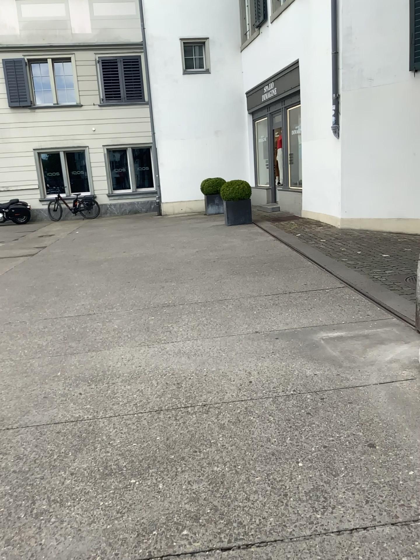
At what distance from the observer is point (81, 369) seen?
11.5ft

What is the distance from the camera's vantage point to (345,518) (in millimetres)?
1827

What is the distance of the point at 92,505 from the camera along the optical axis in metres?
2.04

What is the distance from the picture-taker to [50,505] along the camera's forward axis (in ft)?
6.77

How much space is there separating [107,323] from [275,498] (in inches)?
114

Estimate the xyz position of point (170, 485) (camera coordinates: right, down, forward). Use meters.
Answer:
(-0.17, 0.96, 2.12)

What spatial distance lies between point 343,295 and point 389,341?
1.24 metres

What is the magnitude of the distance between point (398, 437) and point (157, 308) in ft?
9.93

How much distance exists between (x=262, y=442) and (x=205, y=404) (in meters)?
0.53

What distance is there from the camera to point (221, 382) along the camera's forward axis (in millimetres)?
3102

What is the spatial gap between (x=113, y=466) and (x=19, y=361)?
1.83 metres

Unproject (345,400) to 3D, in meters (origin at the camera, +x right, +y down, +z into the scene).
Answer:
(0.79, 0.74, 2.71)

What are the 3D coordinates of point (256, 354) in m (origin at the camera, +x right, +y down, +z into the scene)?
(0.35, 0.61, 3.51)

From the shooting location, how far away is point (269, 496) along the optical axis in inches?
78.3

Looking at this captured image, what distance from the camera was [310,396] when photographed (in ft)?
9.19

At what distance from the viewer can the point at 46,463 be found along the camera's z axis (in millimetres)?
2371

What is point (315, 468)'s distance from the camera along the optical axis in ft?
7.04

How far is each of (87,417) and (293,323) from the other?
1.99 meters
